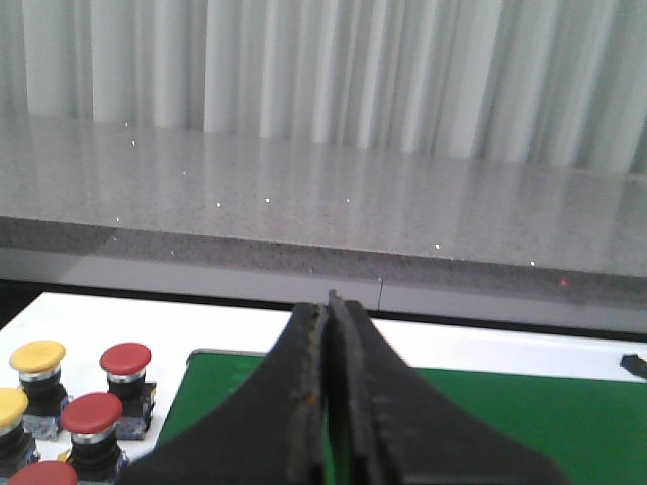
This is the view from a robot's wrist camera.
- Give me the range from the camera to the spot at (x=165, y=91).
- Approx. 108.7 centimetres
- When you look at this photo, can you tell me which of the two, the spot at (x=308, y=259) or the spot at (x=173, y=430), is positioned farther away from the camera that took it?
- The spot at (x=308, y=259)
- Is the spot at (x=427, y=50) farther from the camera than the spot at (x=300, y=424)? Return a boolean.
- True
